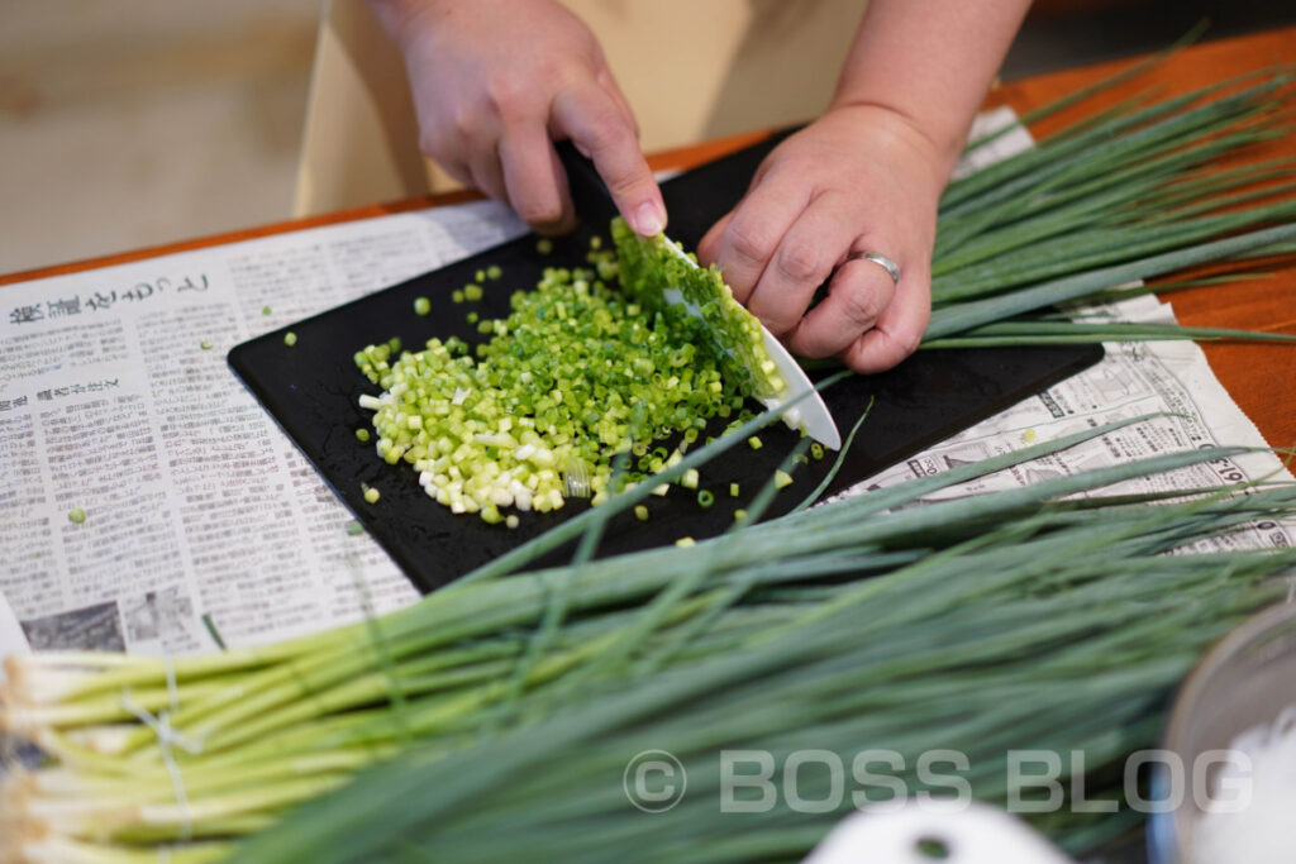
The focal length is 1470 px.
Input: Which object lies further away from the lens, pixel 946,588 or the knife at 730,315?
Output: The knife at 730,315.
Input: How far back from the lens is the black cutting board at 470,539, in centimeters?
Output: Looks like 65.3 cm.
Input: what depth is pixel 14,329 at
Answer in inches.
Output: 28.5 in.
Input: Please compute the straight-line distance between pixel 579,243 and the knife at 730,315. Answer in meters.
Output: Roughly 0.152 m in a straight line.
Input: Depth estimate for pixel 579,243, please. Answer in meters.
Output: Approximately 0.790 m.
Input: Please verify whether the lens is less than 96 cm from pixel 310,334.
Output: Yes.
